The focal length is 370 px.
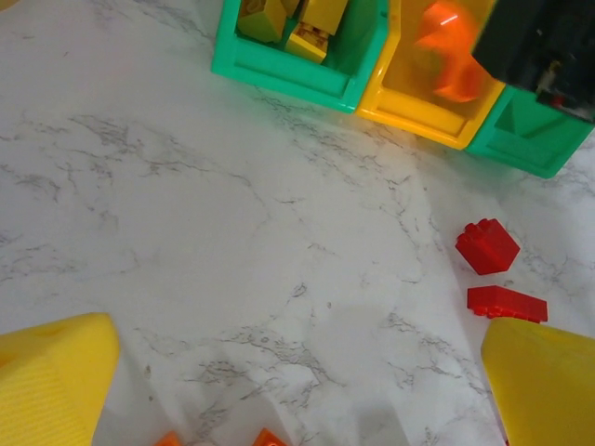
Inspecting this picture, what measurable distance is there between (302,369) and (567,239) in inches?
13.91

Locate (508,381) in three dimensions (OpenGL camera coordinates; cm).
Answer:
(5.0, -3.8, -8.5)

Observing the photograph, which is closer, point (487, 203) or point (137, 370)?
point (137, 370)

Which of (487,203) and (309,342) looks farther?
(487,203)

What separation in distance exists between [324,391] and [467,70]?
304mm

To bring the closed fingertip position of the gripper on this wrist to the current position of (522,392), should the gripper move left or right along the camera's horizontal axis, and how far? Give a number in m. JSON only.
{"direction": "right", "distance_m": 0.049}

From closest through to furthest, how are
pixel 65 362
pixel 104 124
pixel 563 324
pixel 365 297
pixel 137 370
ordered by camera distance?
pixel 65 362 < pixel 137 370 < pixel 104 124 < pixel 365 297 < pixel 563 324

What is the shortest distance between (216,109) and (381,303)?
20.9 cm

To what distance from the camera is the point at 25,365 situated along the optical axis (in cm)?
6.7

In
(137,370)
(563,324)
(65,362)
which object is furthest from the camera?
(563,324)

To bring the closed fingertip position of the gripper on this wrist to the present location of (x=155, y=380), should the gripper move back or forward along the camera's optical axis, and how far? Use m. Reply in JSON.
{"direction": "forward", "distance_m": 0.133}

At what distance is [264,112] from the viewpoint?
30.8 cm

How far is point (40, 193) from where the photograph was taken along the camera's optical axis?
231 mm

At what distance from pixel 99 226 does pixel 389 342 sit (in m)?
0.23

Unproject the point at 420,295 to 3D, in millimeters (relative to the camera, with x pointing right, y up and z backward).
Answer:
(109, -65, -318)

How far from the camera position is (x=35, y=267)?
0.722ft

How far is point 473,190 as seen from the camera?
0.38 metres

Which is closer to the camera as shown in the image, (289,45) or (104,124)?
(104,124)

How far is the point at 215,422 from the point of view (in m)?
0.23

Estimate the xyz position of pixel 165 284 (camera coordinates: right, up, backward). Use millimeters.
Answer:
(-88, -43, -245)

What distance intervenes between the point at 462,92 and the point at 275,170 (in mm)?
195

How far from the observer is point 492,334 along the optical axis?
9.1 centimetres

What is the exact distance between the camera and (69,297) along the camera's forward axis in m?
0.22

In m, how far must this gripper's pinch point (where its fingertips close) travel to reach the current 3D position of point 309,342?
0.19

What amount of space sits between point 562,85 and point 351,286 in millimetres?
192

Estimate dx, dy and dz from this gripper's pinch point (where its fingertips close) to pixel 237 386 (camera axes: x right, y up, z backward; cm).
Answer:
(-4.1, -8.2, -14.9)

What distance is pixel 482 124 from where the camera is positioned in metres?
0.33
